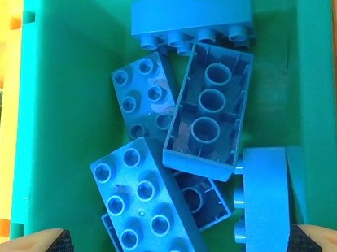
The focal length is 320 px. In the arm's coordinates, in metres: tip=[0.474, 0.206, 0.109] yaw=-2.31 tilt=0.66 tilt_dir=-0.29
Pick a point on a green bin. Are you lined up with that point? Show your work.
Green bin: at (45, 48)
Spot straight below the gripper: (221, 212)
Error right in the image ≈ -0.062 m
Error up in the image ≈ 0.072 m
Image right, in the arm's axes = (cos(yaw), sin(yaw)) = (cos(-2.31), sin(-2.31)) = (-0.674, -0.739)
Image up, in the arm's axes = (-sin(yaw), cos(yaw)) = (0.739, -0.674)
Move = error right · image right + error up · image up = -0.062 · (-0.674, -0.739) + 0.072 · (0.739, -0.674) = (0.095, -0.003) m
Goal = tip + move = (0.474, 0.206) + (0.095, -0.003) = (0.569, 0.203) m
Length of the move = √(0.095² + (-0.003)²) = 0.095 m
Lined up (within 0.02 m)? 0.095 ≥ 0.02, so no
